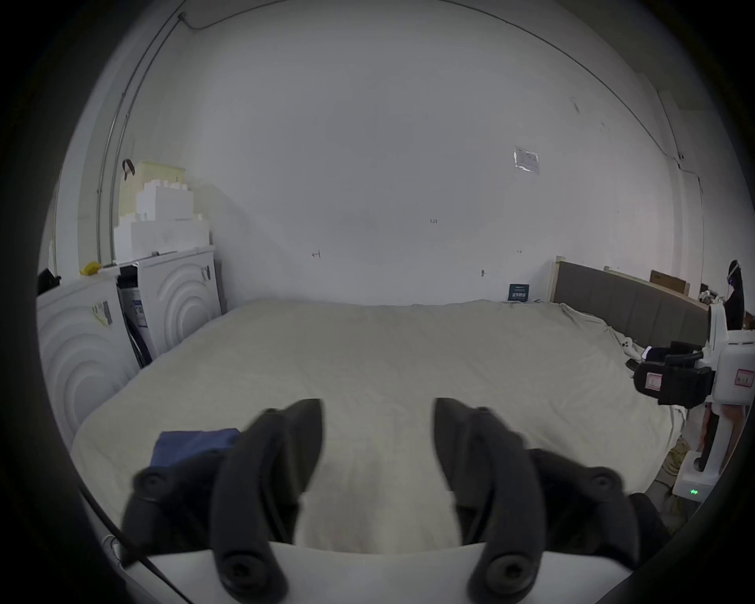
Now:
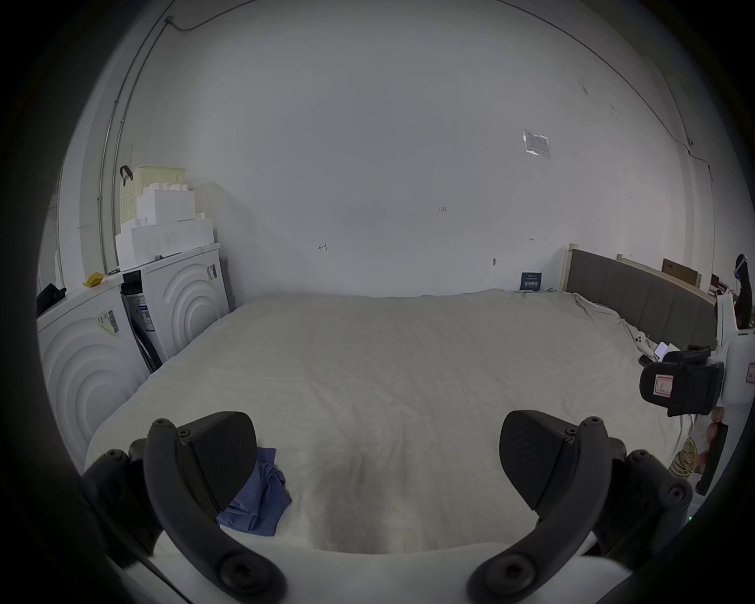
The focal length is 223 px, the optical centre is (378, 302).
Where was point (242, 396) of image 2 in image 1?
[233, 393]
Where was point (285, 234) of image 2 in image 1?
[279, 240]
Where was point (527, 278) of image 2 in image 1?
[514, 289]
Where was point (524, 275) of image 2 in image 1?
[512, 286]
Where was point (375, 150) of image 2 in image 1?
[371, 161]
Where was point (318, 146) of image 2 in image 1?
[316, 156]
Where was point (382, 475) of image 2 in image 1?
[375, 469]
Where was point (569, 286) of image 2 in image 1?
[556, 297]
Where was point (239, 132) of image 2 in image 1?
[240, 137]
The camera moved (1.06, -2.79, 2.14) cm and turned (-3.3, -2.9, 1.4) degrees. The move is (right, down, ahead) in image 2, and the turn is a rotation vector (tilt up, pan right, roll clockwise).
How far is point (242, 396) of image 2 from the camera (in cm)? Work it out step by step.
Same point in image 1: (233, 393)
Lens distortion: too large to triangulate
Depth by eye ~ 45.1 cm
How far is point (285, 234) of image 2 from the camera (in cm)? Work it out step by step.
Same point in image 1: (279, 240)
Lens distortion: too large to triangulate
Depth by eye ~ 112.4 cm
